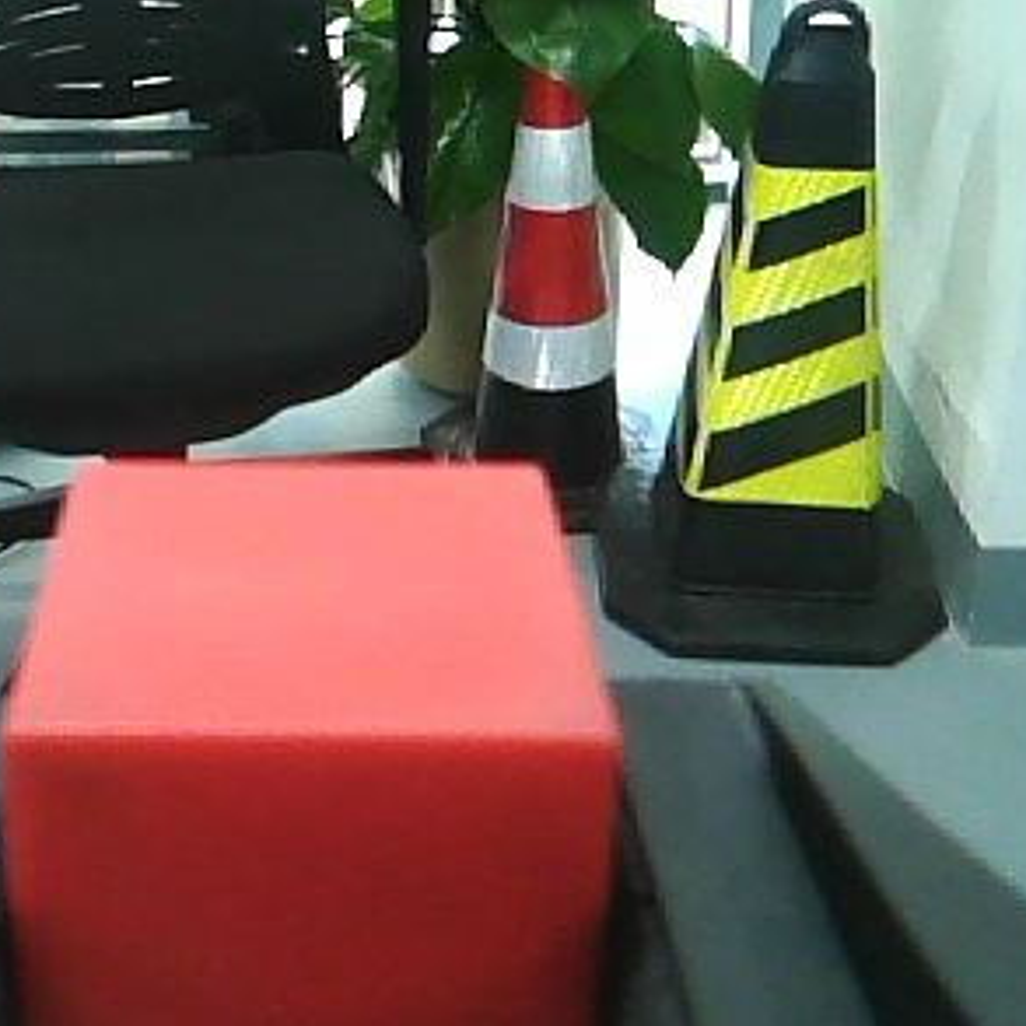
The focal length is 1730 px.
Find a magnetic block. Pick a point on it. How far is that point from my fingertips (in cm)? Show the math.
Where the fingertips would meet: pixel (289, 759), depth ≈ 12.0 cm
Magnetic block: pixel (313, 740), depth ≈ 8.5 cm
Forward = object depth - fingertip depth = 8.5 - 12.0 = -3.5 cm
Right of the fingertips ≈ 0.1 cm
Down from the fingertips ≈ -1.0 cm
Straight-line distance = √(forward² + right² + down²) = √((-3.5)² + 0.1² + (-1.0)²) = 3.6 cm
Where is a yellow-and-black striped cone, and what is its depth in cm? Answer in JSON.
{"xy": [765, 544], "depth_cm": 171.4}
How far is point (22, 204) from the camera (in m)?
1.644
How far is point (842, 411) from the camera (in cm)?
165.2
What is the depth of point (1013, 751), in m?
1.606
